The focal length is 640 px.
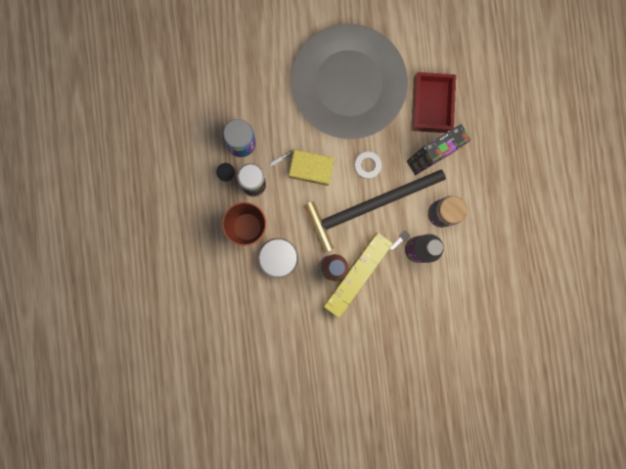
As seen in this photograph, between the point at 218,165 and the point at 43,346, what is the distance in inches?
20.87

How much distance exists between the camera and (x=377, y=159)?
4.516ft

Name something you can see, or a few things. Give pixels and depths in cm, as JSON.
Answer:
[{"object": "jar", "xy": [447, 211], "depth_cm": 128.8}, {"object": "bottle", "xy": [424, 248], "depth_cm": 125.1}, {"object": "ball", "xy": [225, 172], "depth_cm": 134.0}, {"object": "can", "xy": [278, 258], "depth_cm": 134.1}]

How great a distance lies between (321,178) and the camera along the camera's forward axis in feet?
4.433

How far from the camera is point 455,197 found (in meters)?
1.290

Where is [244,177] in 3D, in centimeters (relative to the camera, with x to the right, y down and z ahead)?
(-13.5, -11.2, 124.7)

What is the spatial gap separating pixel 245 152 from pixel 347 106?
0.249 meters

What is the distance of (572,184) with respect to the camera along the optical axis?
1.413m

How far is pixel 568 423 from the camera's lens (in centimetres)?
138.7

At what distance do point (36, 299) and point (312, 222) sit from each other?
0.605 metres

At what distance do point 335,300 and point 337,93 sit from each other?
45.1 cm

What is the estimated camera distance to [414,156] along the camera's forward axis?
1.320 metres

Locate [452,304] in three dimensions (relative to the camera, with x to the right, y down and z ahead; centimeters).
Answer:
(30.3, 15.2, 138.8)

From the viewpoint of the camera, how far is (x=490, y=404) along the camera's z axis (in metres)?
1.381

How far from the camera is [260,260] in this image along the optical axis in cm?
133.9

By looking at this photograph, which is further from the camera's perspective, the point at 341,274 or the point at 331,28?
the point at 331,28

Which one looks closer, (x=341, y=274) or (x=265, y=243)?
(x=341, y=274)
